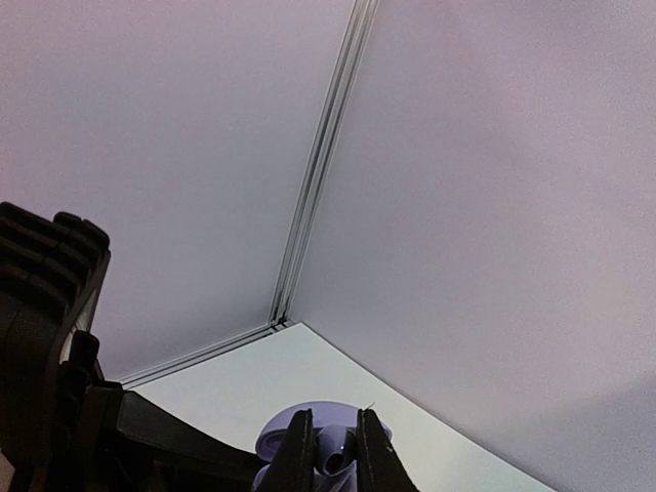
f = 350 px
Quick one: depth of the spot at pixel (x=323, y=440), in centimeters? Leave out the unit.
8.7
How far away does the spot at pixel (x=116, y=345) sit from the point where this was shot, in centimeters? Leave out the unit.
50.2
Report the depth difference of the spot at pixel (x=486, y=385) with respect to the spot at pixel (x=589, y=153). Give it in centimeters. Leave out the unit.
14.4
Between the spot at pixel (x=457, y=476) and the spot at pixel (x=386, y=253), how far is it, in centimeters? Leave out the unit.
42.3
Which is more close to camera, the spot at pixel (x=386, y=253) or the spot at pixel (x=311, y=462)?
spot at pixel (x=311, y=462)
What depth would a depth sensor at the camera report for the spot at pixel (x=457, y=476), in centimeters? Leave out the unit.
47.4
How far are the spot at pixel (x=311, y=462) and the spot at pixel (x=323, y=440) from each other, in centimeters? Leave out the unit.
1.8
